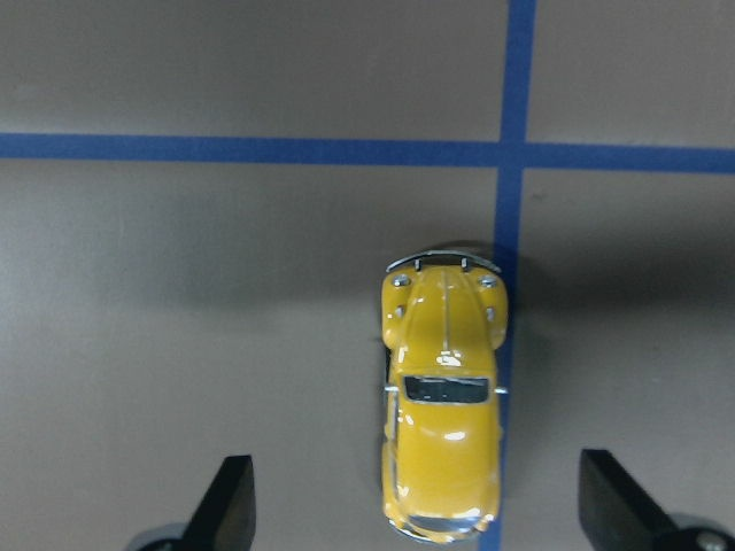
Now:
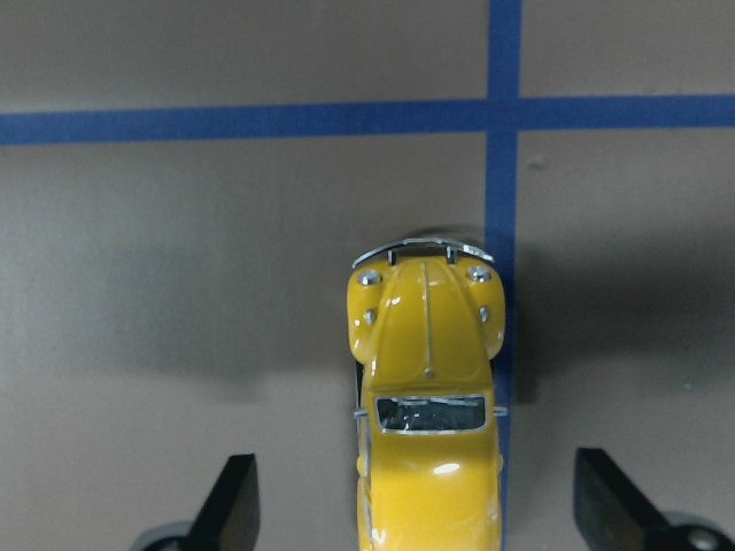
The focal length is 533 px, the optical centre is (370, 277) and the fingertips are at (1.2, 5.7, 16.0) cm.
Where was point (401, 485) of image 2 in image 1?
[421, 447]
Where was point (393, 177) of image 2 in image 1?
[420, 200]
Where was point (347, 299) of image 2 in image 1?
[382, 296]
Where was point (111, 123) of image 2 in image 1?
[199, 147]
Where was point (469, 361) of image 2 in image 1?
[477, 350]
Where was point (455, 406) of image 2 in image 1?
[465, 385]
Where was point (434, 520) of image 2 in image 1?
[446, 477]
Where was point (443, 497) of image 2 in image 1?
[454, 459]
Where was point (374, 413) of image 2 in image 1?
[402, 387]
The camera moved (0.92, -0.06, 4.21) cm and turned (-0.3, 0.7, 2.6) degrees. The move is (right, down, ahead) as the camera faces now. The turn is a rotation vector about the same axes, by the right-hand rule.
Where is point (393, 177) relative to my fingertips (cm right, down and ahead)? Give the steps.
Match in image 1: (420, 200)
Lens distortion: small
With the camera's turn undone = (420, 200) rotated by (0.3, -0.7, -2.6) degrees = (410, 195)
Disparity in y = 195 - 177 = 18 px
Pixels from centre = 195 - 277 = -82 px
Depth = (focal length * move down - pixels from centre * move ahead) / disparity = (533 * (-0.06) - (-82) * 4.21) / 18 = (-31.98 - (-345.22)) / 18 = 313.24 / 18 = 17.4 cm
Right of the camera = (x - centre x) * depth / focal length = (393 - 370) * 17.4 / 533 = 0.8 cm
Down from the camera = (y - centre y) * depth / focal length = (177 - 277) * 17.4 / 533 = -3.3 cm
From the fingertips = (right, down, depth) - fingertips = (0.8, -3.3, 17.4) - (1.2, 5.7, 16.0) = (-0.4, -9.0, 1.4) cm
Between the fingers? no
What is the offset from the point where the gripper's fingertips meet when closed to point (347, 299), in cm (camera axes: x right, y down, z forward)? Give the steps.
Match in image 1: (382, 296)
Lens distortion: small
With the camera's turn undone = (382, 296) rotated by (0.3, -0.7, -2.6) degrees = (376, 293)
Disparity in x = 376 - 347 = 29 px
Pixels from centre = 376 - 370 = 6 px
Depth = (focal length * move right - pixels from centre * move ahead) / disparity = (533 * 0.92 - 6 * 4.21) / 29 = (490.36 - 25.26) / 29 = 465.1 / 29 = 16.0 cm
Right of the camera = (x - centre x) * depth / focal length = (347 - 370) * 16.0 / 533 = -0.7 cm
Down from the camera = (y - centre y) * depth / focal length = (299 - 277) * 16.0 / 533 = 0.7 cm
From the fingertips = (right, down, depth) - fingertips = (-0.7, 0.7, 16.0) - (1.2, 5.7, 16.0) = (-1.9, -5.0, 0.0) cm
Between the fingers? no
